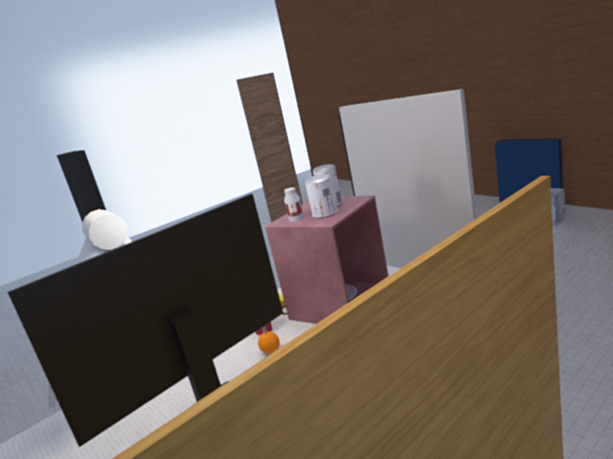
In this picture, how far from the camera is the bottle seen at (293, 205)? Answer in a sentence.
From the viewpoint of this photo, the bottle seen at (293, 205) is 1.293 metres away.
Estimate how far from the lens the monitor seen at (149, 315) is. Answer in a sentence.
From the lens, the monitor seen at (149, 315) is about 0.910 metres away.
Tell me the distance between the camera and the can seen at (321, 196). Answer in a sentence.
The distance between the lens and the can seen at (321, 196) is 1.255 metres.
Which is closest to the camera between the point at (162, 348) and the point at (199, 426)? Answer in a sentence.
Between the point at (199, 426) and the point at (162, 348), the nearer to the camera turns out to be the point at (199, 426).
Please tell me the depth of the point at (141, 349) as seen from the camera. Answer in a sentence.
The scene depth at the point at (141, 349) is 0.903 metres.
Is it the point at (334, 186) or the point at (124, 228) that's closer to the camera? Answer in a sentence.
Of the point at (334, 186) and the point at (124, 228), the shallower in depth is the point at (124, 228).
I'd like the distance from the camera to the point at (239, 407). Answer in a sentence.
The z-distance from the camera to the point at (239, 407) is 0.578 metres.
The point at (243, 251) is how far from the camera? Answer in a sentence.
The depth of the point at (243, 251) is 1.058 metres.
